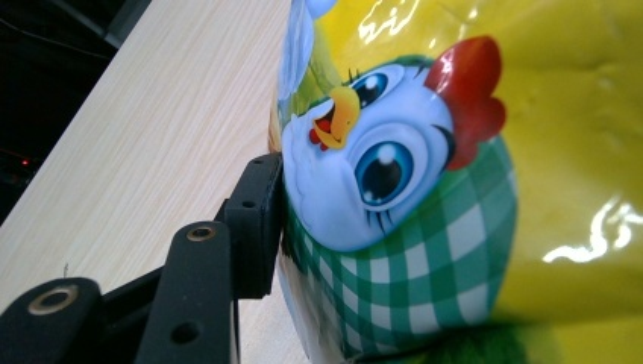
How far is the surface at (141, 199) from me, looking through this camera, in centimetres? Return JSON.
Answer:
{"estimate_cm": 25.0}
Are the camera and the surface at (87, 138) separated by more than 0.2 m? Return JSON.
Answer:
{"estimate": true}
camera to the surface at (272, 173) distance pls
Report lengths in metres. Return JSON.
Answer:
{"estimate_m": 0.077}
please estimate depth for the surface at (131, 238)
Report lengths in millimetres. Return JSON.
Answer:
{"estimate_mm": 237}
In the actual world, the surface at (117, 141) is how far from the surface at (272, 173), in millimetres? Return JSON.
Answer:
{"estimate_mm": 303}
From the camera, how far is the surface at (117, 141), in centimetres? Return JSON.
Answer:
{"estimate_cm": 31.4}
